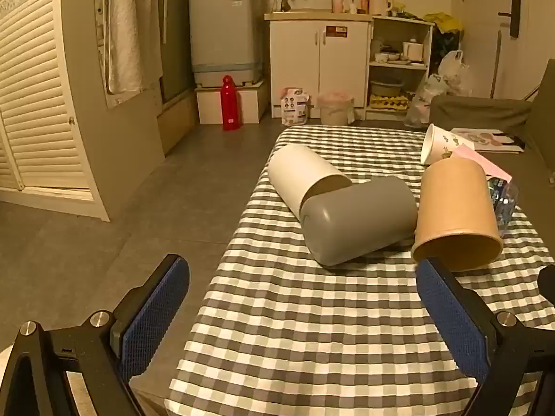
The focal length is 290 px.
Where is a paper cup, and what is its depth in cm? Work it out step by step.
Location: (298, 174)
Edge pixels: (278, 193), (324, 160)
Apparent size = √((324 - 278)² + (193 - 160)²) = 57 px
Real size ≈ 6.7 cm
Depth = focal length · real size / apparent size = 290 · 6.7 / 57 = 34.1 cm
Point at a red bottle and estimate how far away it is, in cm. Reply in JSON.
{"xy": [230, 97], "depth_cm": 190.7}
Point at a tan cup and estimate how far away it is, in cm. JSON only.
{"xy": [458, 232], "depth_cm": 20.9}
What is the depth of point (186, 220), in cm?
112.4
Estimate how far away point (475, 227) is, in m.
0.203
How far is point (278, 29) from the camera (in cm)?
186.4
